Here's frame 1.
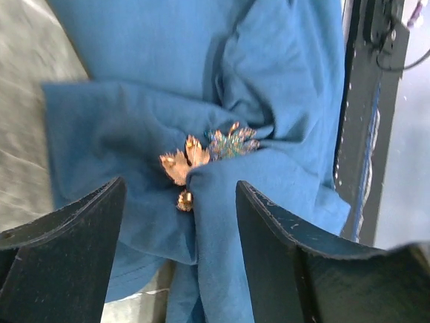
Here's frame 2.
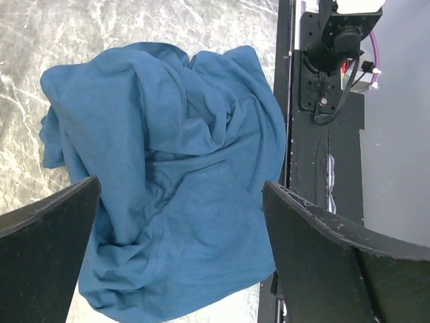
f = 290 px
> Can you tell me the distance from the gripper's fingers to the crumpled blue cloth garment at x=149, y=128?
About 25.1 centimeters.
